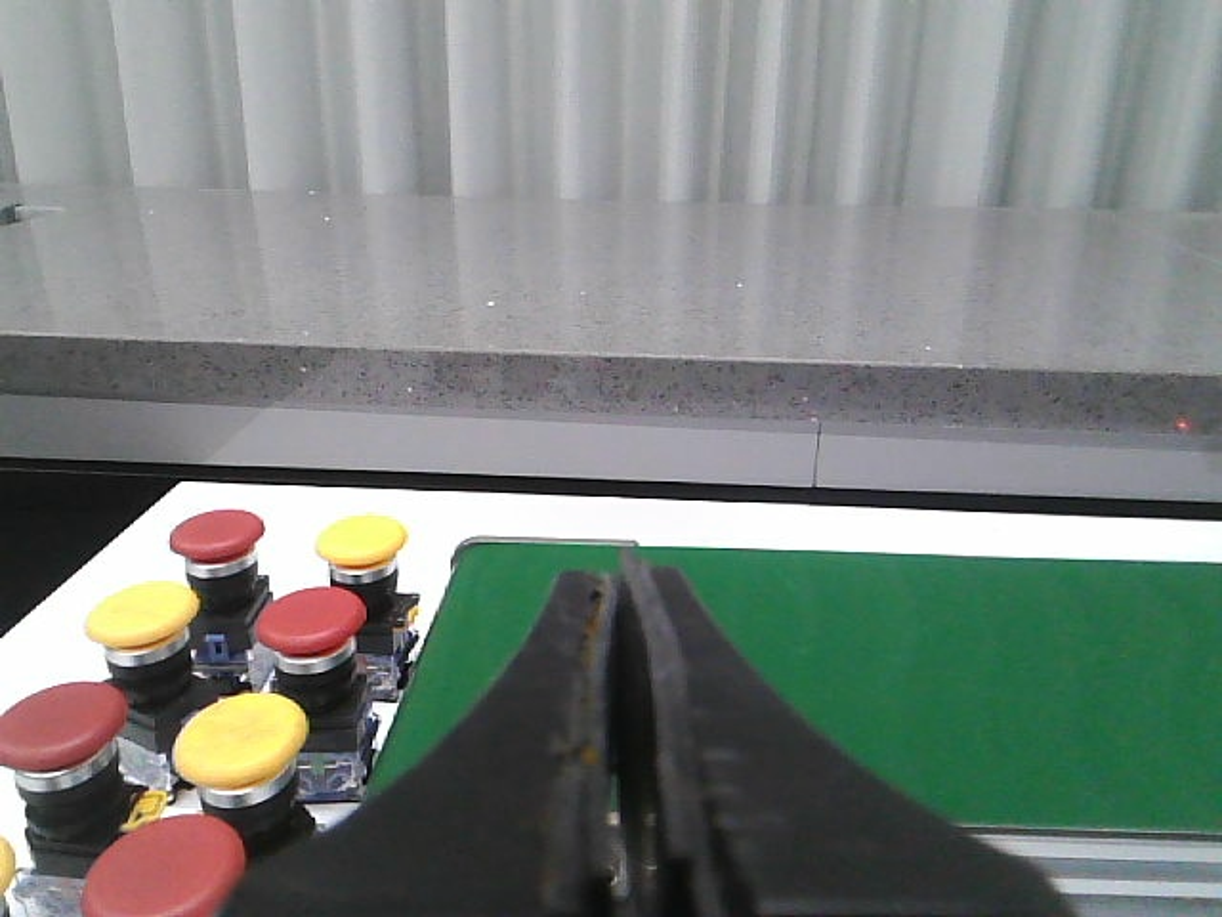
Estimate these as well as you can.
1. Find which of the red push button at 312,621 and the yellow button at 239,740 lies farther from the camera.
I'd go with the red push button.
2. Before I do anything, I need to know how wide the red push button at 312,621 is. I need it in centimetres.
I'd estimate 3.7cm.
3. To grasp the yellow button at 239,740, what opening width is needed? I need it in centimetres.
About 3.7cm.
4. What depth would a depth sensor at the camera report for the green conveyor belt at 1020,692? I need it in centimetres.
It's 31.5cm away.
